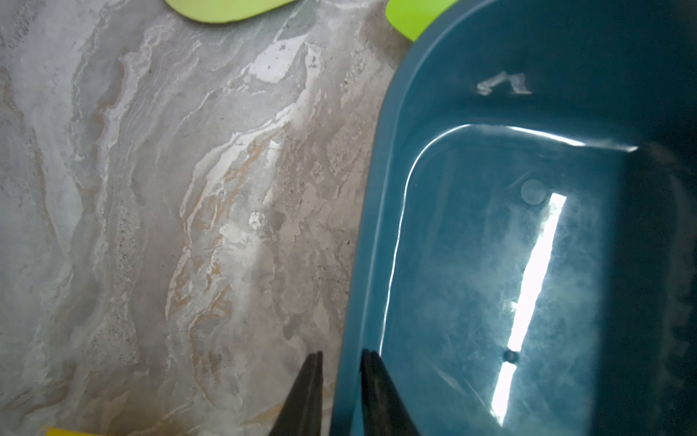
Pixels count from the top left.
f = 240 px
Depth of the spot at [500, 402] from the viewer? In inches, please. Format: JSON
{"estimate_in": 4.8}
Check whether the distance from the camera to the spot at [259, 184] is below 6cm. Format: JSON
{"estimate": false}
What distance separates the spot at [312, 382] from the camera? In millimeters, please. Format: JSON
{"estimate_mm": 75}
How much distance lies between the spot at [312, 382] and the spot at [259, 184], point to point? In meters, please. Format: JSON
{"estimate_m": 0.101}
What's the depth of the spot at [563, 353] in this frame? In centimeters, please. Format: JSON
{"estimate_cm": 11.9}
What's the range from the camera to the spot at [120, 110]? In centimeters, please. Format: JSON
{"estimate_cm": 15.0}
